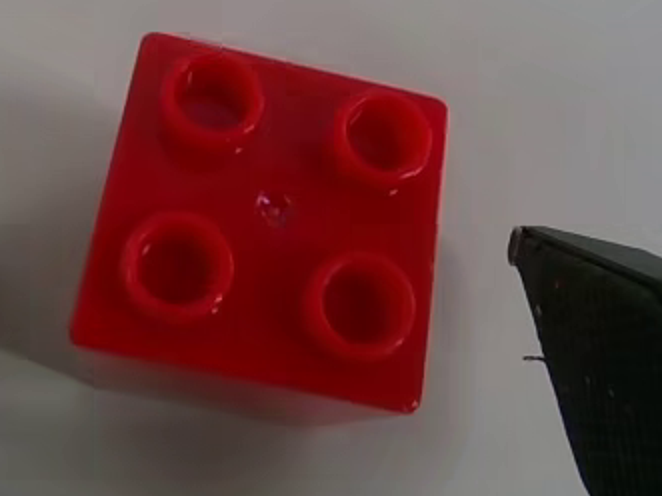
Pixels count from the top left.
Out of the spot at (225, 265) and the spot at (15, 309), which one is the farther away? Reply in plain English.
The spot at (15, 309), I'd say.

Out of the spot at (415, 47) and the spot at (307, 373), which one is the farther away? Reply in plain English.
The spot at (415, 47), I'd say.

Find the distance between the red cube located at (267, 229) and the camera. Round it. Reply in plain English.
Estimated at 3 inches.

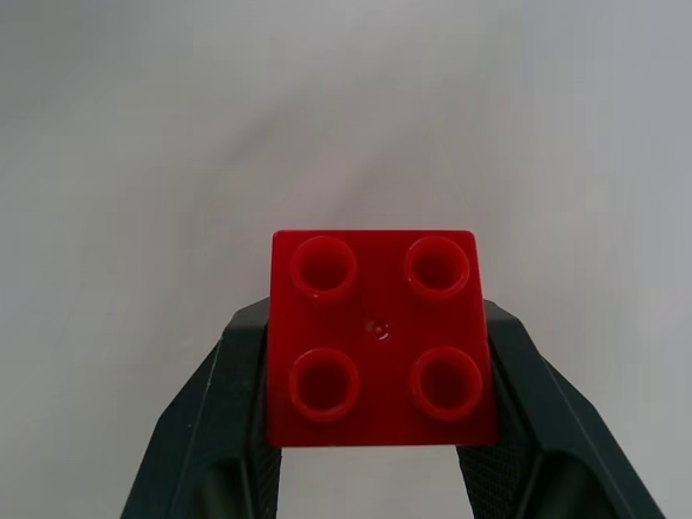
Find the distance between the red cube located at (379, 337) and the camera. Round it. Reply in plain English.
Estimated at 3 inches.

